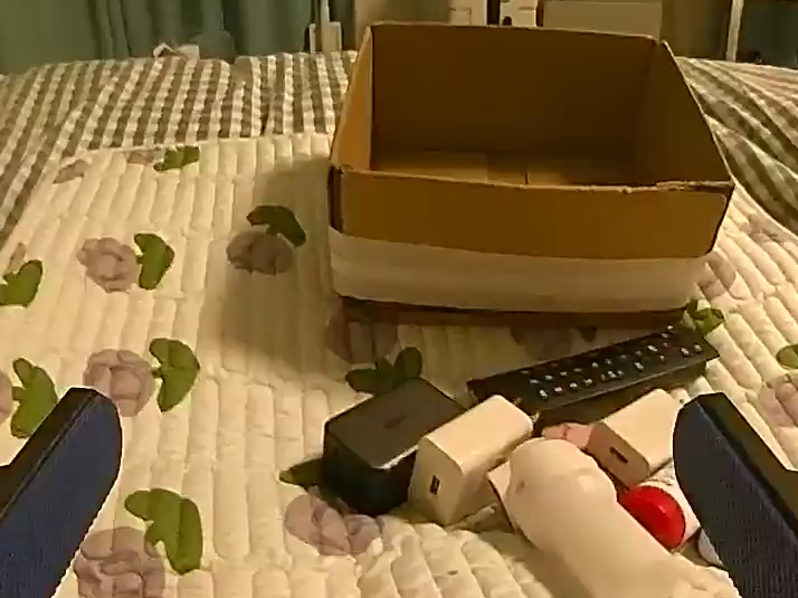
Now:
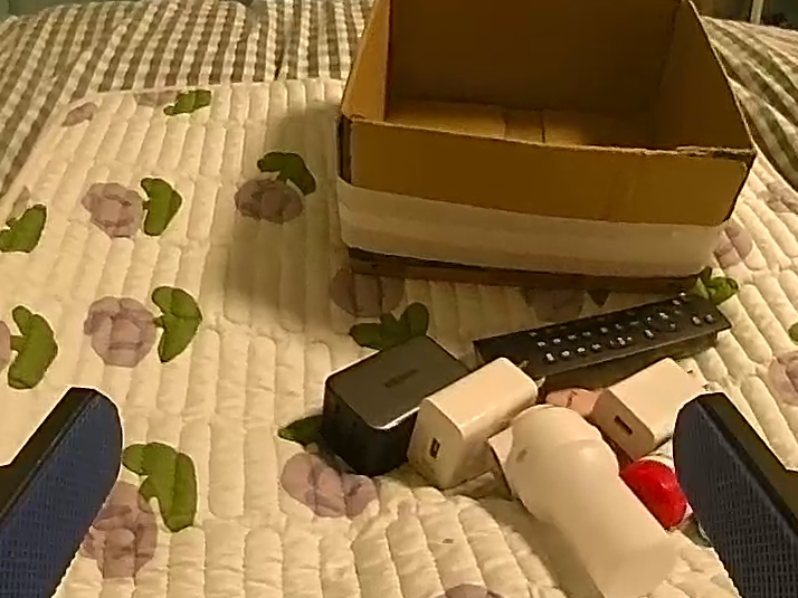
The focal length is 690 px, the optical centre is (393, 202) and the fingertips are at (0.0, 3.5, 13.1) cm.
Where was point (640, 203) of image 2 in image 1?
[624, 240]
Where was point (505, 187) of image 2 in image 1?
[492, 230]
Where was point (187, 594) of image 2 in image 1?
out of view
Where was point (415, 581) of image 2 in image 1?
out of view
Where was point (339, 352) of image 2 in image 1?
[336, 397]
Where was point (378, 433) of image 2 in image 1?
[378, 472]
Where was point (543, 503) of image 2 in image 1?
[544, 532]
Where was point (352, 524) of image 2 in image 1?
[357, 562]
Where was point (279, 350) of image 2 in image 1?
[277, 397]
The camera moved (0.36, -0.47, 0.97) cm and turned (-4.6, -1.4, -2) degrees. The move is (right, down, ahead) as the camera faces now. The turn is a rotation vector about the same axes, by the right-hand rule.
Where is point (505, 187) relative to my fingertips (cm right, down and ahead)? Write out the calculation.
In image 1: (492, 230)
Lens distortion: too large to triangulate
Depth by eye ≈ 34.2 cm
Right of the camera = (x − centre x) × depth / focal length = (505 − 393) × 34.2 / 690 = 5.6 cm
Down from the camera = (y − centre y) × depth / focal length = (187 − 202) × 34.2 / 690 = -0.7 cm
From the fingertips = (right, down, depth) − fingertips = (5.6, -0.7, 34.2) − (0.0, 3.5, 13.1) = (5.6, -4.2, 21.1) cm
Would the fingertips close on that exact spot? no
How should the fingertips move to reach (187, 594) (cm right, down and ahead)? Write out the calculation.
In image 1: out of view, so can't triangulate
Depth by eye ≈ 22.4 cm
Right of the camera ≈ -7.9 cm
Down from the camera ≈ 15.0 cm
From the fingertips = (right, down, depth) − fingertips = (-7.9, 15.0, 22.4) − (0.0, 3.5, 13.1) = (-7.9, 11.5, 9.3) cm
Would the fingertips close on that exact spot? no
